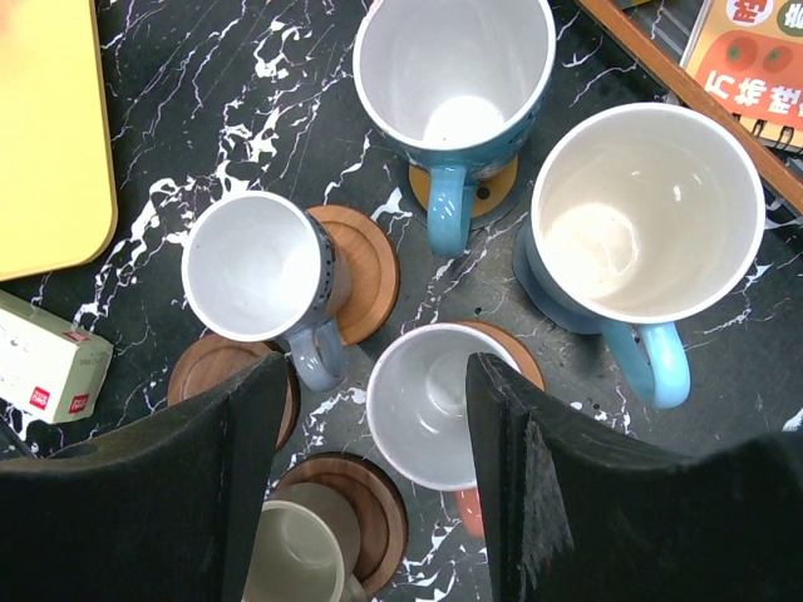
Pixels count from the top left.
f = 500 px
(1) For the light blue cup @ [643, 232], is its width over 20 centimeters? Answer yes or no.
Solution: No
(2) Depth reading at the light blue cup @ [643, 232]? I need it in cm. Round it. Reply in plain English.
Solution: Somewhere near 27 centimeters.
